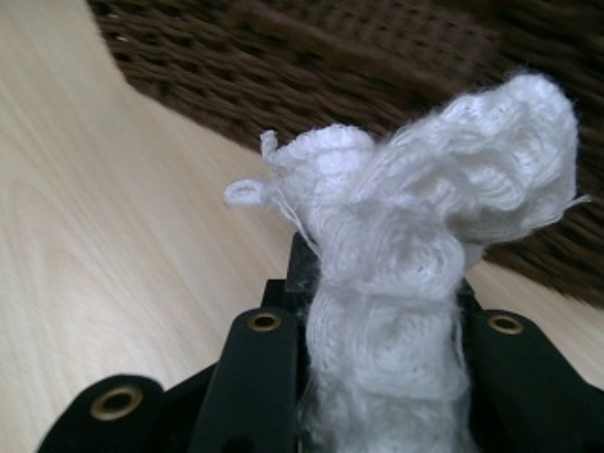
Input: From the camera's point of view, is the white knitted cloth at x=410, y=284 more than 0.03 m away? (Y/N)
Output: Y
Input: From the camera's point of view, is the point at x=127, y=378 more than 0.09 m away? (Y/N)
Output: N
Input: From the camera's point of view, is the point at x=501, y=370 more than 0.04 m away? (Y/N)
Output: Y
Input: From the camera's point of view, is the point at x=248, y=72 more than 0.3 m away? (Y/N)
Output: N
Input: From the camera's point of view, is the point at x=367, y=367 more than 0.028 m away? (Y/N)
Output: Y
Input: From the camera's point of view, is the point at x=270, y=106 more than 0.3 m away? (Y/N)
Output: N
